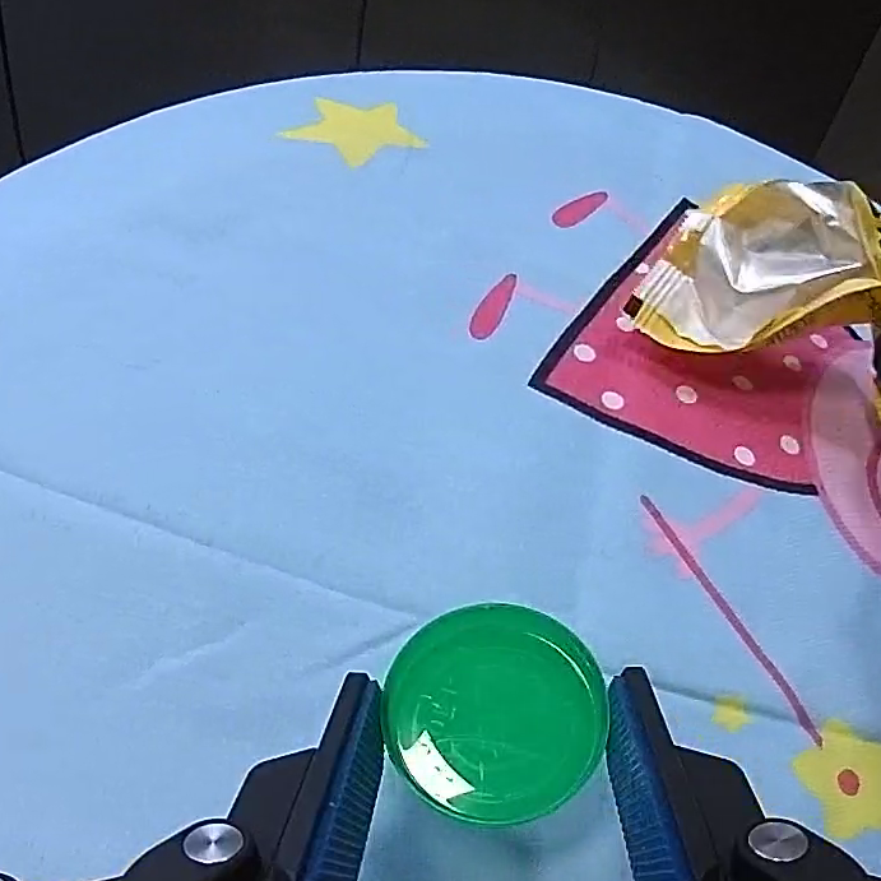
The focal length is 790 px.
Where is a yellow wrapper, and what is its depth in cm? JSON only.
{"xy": [769, 260], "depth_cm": 21.4}
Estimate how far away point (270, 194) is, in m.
0.235
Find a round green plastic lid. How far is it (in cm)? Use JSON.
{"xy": [492, 698], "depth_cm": 12.2}
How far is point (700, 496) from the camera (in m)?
0.203
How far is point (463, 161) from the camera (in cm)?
26.4
